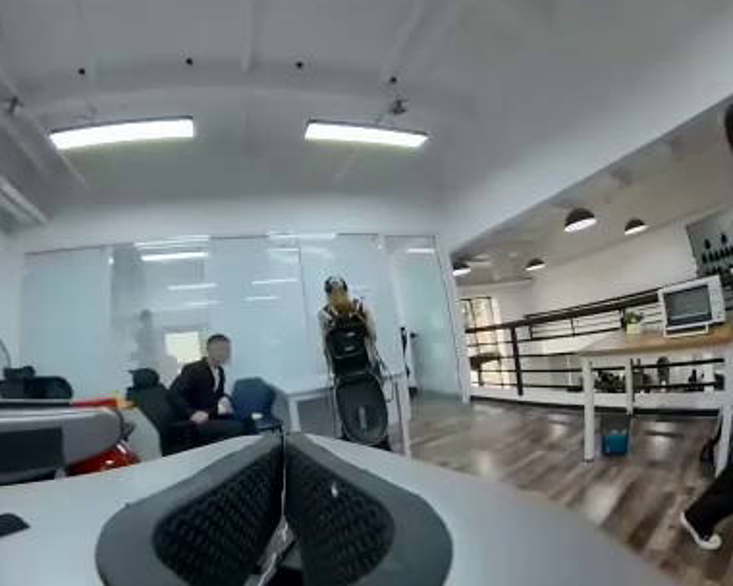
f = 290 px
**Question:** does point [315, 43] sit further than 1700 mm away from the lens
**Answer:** Yes

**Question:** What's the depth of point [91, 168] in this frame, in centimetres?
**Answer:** The camera is 231.9 cm from point [91, 168].

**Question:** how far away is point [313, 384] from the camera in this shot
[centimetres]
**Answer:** The depth is 239.5 cm.

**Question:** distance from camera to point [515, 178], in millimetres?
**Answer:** About 3194 mm from the camera.

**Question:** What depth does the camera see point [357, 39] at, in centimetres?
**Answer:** About 233.6 cm from the camera.

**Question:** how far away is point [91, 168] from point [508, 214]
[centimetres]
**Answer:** Straight line: 498.2 cm.

